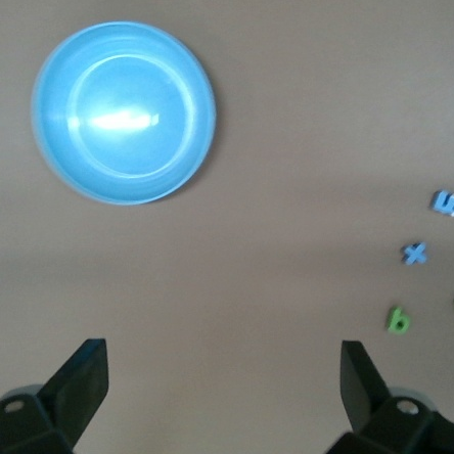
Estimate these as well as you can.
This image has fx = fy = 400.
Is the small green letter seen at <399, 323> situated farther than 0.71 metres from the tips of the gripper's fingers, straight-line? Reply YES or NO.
NO.
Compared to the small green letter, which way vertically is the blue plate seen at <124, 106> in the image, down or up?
up
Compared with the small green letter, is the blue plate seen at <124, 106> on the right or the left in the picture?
left
